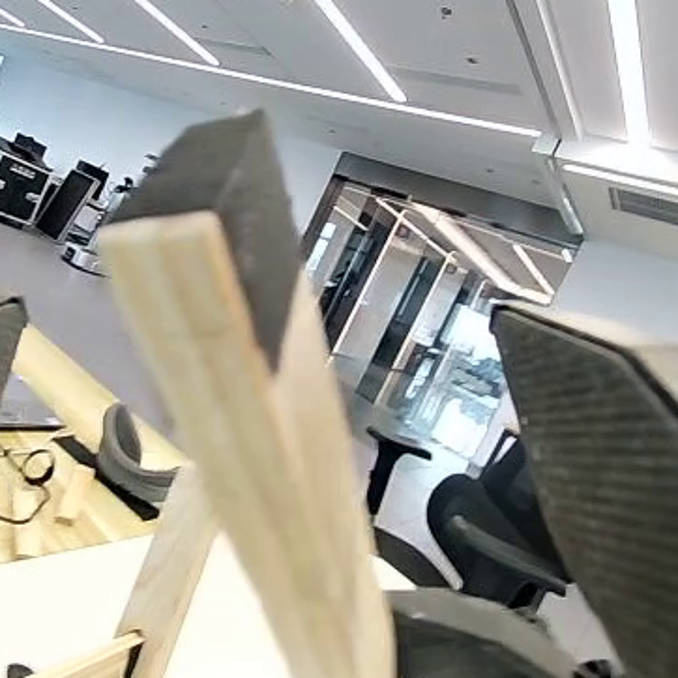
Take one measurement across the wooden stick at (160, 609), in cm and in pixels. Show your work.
True span ≈ 3.3 cm
Edges: (130, 598), (183, 618)
Apparent span = √((183 - 130)² + (618 - 598)²) = 57 px
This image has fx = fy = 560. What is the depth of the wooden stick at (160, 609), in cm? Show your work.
Depth = focal length · true span / apparent span = 560 · 3.3 / 57 = 32.4 cm
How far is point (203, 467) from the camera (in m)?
0.083
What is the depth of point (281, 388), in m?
0.079
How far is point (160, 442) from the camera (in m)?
0.955
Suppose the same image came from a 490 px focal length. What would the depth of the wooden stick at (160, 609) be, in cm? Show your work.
Depth = focal length · true span / apparent span = 490 · 3.3 / 57 = 28.4 cm
